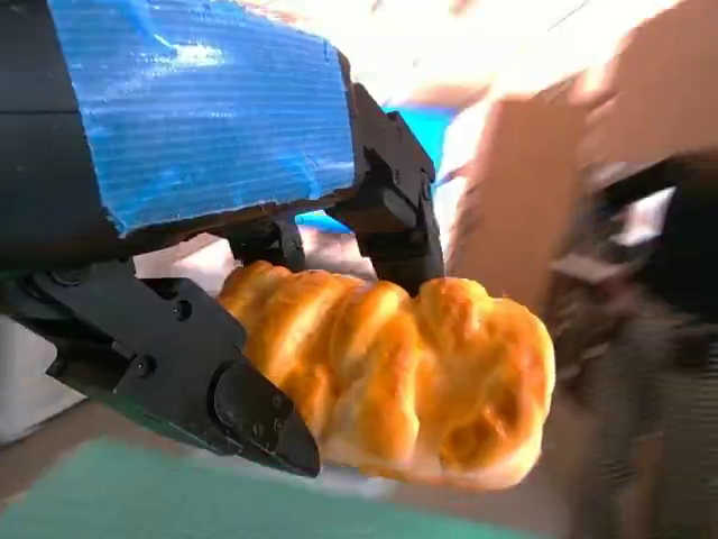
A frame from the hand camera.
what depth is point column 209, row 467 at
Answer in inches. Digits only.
15.6
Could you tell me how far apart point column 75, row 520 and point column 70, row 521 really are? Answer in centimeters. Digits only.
0.3
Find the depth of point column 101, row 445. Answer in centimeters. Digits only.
39.3
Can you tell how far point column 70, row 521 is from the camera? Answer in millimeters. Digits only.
309
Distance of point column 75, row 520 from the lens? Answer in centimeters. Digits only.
31.1
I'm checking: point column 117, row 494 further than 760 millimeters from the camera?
No.
